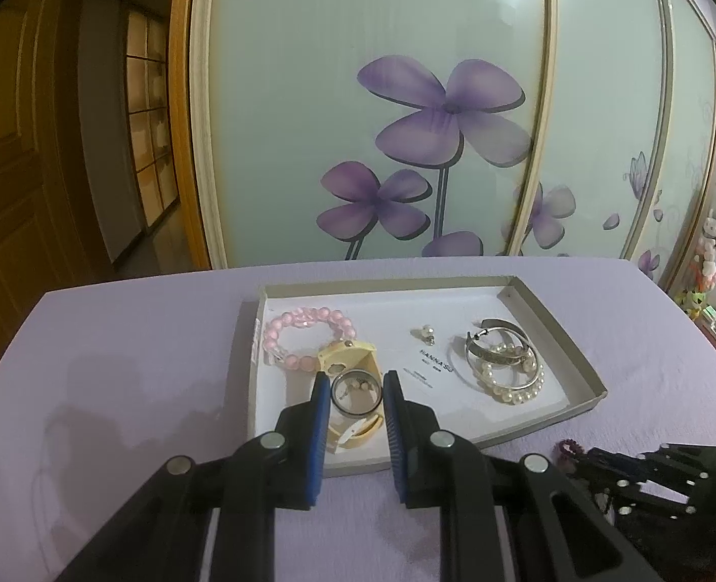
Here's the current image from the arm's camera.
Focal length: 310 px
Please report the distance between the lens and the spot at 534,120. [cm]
63.4 cm.

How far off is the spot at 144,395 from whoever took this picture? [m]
0.212 m.

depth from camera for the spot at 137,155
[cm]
185.5 cm.

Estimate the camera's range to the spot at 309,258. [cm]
76.9 cm.

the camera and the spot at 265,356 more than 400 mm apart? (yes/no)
No.

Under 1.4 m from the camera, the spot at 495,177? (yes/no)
Yes.

